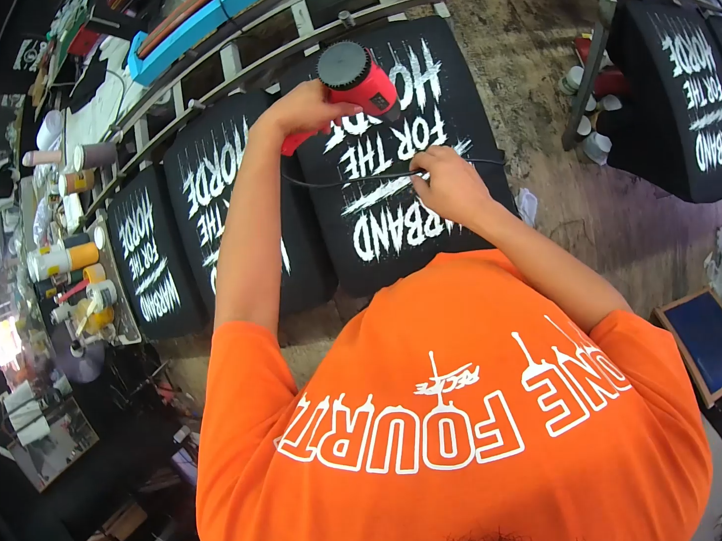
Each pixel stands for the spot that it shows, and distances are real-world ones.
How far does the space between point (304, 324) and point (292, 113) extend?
1.532 m

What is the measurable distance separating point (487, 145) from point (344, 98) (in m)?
0.318

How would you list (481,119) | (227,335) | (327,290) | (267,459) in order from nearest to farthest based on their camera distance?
(267,459), (227,335), (481,119), (327,290)

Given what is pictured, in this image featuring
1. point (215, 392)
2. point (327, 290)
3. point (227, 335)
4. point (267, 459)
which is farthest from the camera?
point (327, 290)

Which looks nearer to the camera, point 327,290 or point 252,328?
point 252,328

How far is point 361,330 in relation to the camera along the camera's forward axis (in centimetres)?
34.1

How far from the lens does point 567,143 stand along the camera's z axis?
1.067m

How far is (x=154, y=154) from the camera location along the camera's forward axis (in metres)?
0.832

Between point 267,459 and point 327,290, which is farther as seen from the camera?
point 327,290

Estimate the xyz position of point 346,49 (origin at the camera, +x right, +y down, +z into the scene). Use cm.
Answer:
(-2.3, -27.1, 30.4)

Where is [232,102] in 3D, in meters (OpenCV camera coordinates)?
(-0.339, -0.427, 0.653)

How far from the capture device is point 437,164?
0.375 m

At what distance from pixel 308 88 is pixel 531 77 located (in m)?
1.251

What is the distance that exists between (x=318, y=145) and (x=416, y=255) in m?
0.316

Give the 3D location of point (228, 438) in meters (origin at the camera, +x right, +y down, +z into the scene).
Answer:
(-0.115, 0.143, 0.215)

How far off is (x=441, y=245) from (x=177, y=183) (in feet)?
2.423

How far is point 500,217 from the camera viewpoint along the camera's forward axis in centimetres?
35.6

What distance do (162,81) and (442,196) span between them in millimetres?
942

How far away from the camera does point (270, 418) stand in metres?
0.231

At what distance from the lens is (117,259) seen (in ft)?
3.036

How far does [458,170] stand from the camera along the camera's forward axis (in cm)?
36.9

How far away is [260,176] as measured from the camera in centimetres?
32.8
